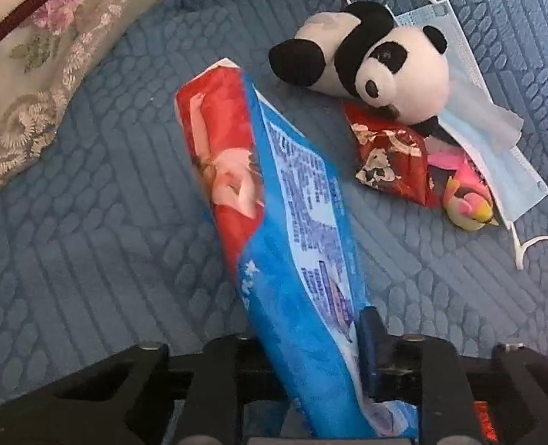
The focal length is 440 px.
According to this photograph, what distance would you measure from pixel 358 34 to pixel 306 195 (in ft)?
0.462

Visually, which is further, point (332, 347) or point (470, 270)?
point (470, 270)

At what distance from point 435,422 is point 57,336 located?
14.6 cm

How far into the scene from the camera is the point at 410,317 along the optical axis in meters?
0.203

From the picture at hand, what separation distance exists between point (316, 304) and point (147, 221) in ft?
0.369

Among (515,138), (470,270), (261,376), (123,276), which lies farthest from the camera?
(515,138)

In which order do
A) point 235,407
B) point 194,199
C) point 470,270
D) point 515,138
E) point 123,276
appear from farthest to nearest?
1. point 515,138
2. point 470,270
3. point 194,199
4. point 123,276
5. point 235,407

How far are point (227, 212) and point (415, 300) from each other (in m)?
0.132

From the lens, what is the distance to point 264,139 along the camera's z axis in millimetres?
131

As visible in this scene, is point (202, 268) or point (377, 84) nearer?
point (202, 268)

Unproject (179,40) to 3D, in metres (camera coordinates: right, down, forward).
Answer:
(-0.064, -0.117, 0.265)

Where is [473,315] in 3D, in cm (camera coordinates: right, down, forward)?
(10.4, 5.0, 21.2)

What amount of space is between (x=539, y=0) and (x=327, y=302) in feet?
0.875

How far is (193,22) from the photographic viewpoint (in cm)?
27.6

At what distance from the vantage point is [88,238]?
0.181 m

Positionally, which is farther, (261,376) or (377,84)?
(377,84)

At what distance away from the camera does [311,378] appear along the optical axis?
0.097 metres

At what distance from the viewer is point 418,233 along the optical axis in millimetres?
233

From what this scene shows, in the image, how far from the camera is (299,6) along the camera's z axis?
290 millimetres

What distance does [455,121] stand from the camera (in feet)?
0.902

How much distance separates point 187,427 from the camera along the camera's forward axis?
67 millimetres

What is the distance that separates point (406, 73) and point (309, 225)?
0.126 m

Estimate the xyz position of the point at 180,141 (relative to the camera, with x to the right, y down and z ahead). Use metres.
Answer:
(-0.049, -0.042, 0.223)
